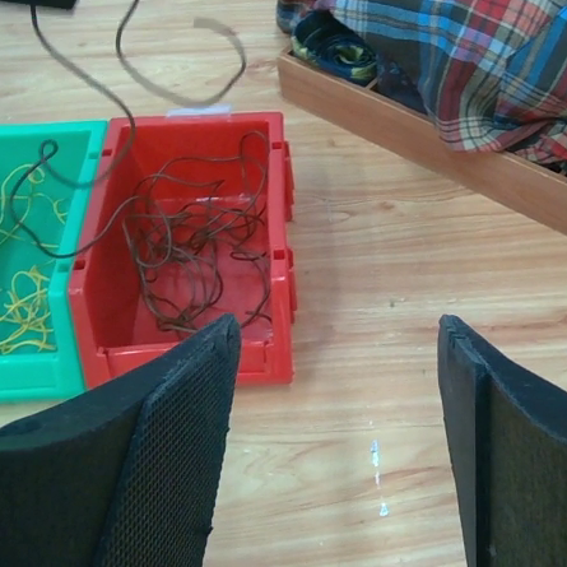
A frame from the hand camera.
Q: What's the distance from the claw tips to the wooden tray near <523, 185>?
a. 0.182 meters
b. 0.300 meters
A: b
Q: What's the distance from the claw tips to the plaid shirt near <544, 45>?
a. 0.064 meters
b. 0.132 meters
c. 0.274 meters
d. 0.567 meters
A: c
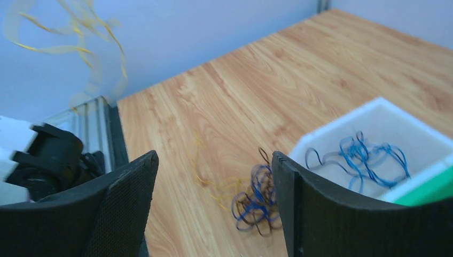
Q: What's the distance from the claw tips to the white plastic bin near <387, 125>?
a. 0.145 meters
b. 0.304 meters
A: b
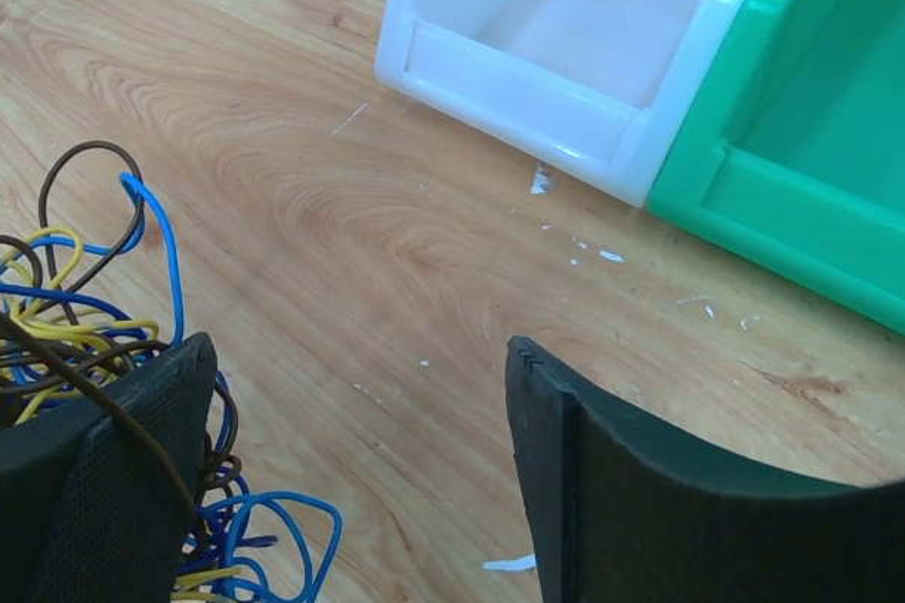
Q: What's the distance from the claw tips to the white plastic bin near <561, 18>?
a. 0.111 meters
b. 0.210 meters
A: b
